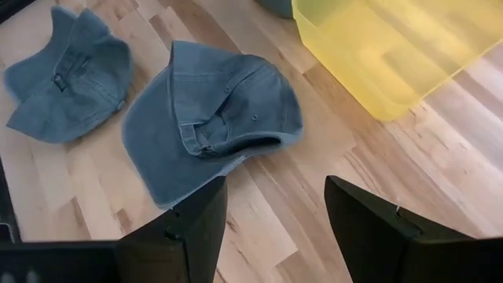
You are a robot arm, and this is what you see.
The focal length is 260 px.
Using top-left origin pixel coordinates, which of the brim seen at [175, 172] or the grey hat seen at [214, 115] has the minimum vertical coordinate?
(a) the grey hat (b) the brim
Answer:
(a)
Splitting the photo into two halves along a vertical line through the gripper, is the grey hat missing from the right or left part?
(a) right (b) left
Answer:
(a)
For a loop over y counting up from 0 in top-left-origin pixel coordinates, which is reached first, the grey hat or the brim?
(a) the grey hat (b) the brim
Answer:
(a)
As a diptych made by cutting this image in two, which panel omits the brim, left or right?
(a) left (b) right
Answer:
(b)
